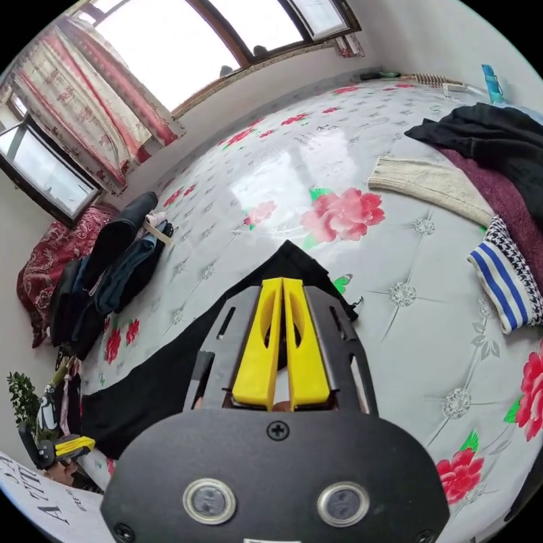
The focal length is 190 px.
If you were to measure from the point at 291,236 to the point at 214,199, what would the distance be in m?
0.395

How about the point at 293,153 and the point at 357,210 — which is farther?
the point at 293,153

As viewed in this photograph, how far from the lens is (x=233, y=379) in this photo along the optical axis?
0.204 feet

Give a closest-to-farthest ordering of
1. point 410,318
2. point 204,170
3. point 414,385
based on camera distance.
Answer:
point 414,385 → point 410,318 → point 204,170

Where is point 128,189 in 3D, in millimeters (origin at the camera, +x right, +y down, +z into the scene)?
(-1282, -764, 1341)

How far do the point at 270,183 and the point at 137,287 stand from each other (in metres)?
0.524

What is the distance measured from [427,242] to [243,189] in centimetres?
49.0

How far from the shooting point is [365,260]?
0.248 meters

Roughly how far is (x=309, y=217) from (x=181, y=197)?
0.752 m

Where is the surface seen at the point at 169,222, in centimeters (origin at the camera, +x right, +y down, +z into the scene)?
(-43.0, -21.1, 72.5)

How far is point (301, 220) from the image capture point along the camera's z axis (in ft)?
1.151

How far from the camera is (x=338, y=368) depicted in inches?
2.49

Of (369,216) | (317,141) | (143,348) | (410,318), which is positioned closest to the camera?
(410,318)

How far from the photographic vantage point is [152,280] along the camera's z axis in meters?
0.534

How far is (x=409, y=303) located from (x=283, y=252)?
0.202m

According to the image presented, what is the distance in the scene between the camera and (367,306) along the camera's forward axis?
0.703ft

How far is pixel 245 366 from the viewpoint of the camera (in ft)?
0.219

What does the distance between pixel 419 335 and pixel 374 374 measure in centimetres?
6.8

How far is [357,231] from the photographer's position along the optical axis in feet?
0.920

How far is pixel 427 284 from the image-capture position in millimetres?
189

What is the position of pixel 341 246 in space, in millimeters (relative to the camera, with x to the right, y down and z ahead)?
(108, -39, 279)

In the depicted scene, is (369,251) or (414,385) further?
(369,251)

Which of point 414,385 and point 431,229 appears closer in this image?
point 414,385
